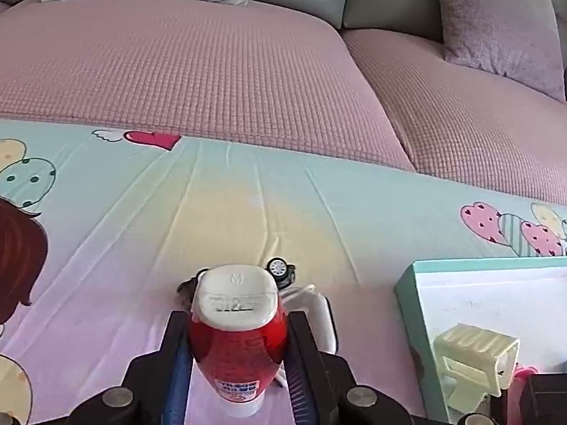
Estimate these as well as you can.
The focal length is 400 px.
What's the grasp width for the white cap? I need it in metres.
Approximately 0.024 m.
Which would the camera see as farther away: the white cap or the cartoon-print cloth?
The cartoon-print cloth.
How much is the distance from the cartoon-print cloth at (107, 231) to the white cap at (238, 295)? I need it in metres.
Approximately 0.186 m.
